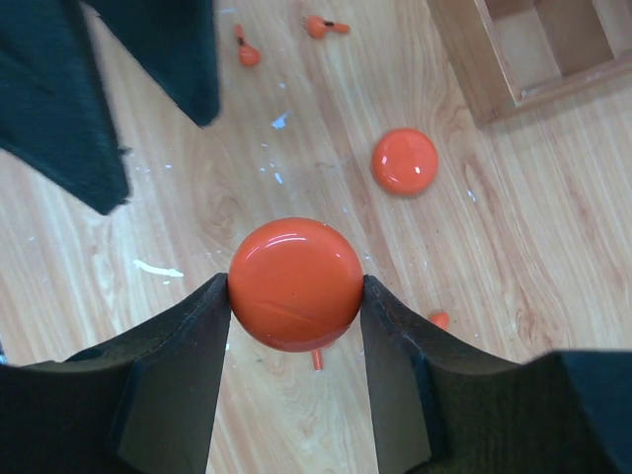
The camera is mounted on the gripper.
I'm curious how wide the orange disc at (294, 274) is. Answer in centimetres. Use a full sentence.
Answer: To grasp the orange disc at (294, 274), the gripper must open about 4.6 centimetres.
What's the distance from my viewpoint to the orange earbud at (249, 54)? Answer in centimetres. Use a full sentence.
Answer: From where the picture was taken, the orange earbud at (249, 54) is about 27.7 centimetres away.
